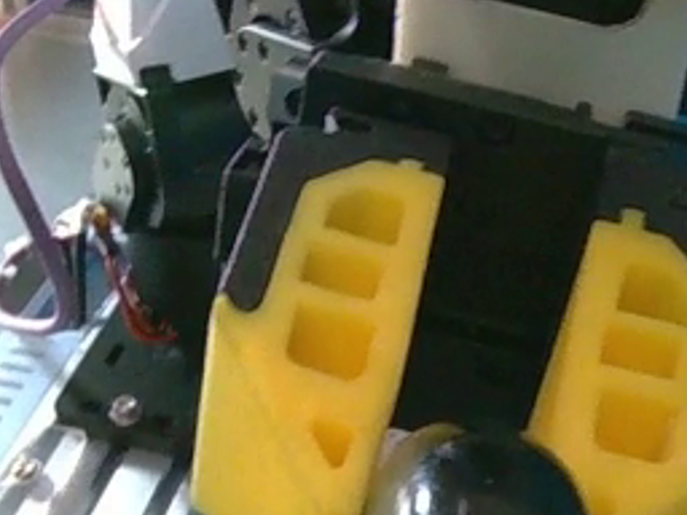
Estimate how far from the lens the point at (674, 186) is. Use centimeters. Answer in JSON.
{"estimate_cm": 16.0}

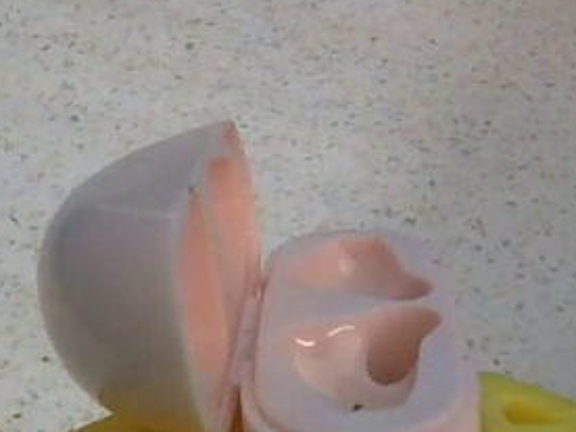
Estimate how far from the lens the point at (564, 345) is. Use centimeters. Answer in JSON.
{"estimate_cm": 30.7}

